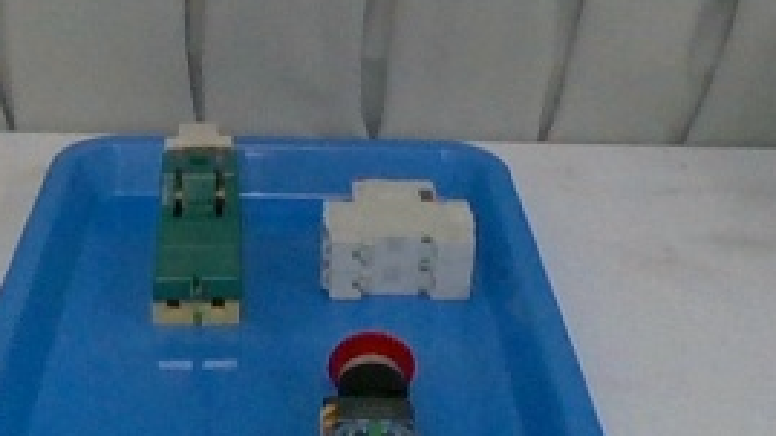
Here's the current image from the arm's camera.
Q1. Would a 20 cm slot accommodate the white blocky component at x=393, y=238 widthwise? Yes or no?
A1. Yes

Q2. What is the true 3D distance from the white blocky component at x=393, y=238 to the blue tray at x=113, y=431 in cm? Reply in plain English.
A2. Between the white blocky component at x=393, y=238 and the blue tray at x=113, y=431, the distance is 17.0 cm.

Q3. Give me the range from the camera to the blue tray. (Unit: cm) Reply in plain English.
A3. In this image, the depth of the blue tray is roughly 50.0 cm.

